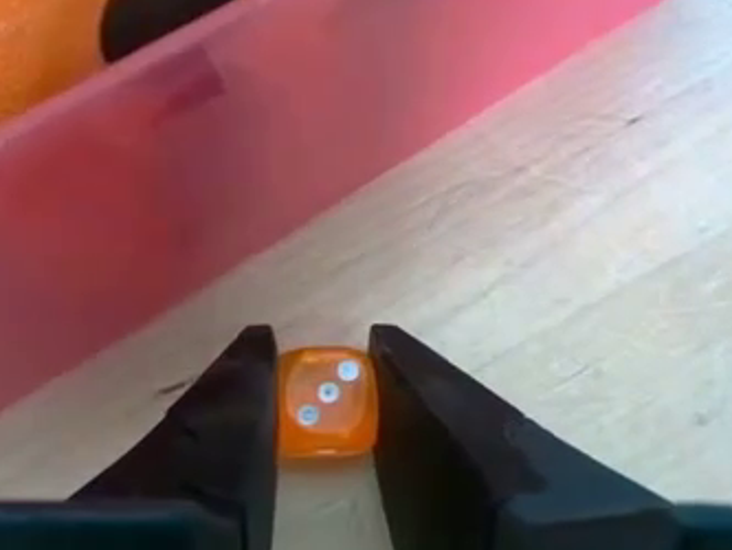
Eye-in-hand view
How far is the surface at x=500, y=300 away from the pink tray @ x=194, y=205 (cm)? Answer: 6.8 cm
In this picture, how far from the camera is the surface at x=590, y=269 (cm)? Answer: 14.4 cm
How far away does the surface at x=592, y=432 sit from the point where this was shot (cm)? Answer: 13.4 cm
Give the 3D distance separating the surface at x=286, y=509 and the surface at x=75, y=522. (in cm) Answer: 8.9 cm
